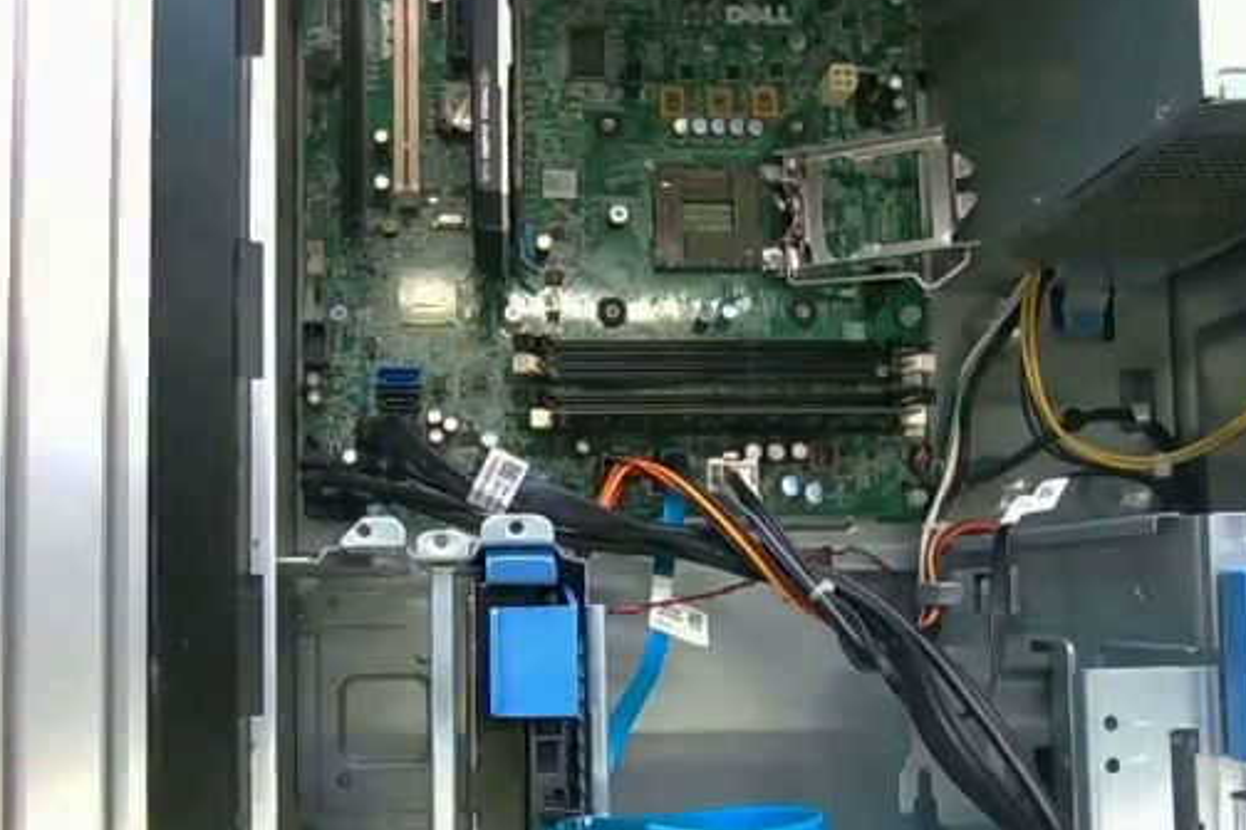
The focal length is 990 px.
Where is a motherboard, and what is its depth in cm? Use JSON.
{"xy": [620, 177], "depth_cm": 38.5}
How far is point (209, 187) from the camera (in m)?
0.219
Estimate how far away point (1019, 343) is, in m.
0.391
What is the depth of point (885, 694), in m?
0.396
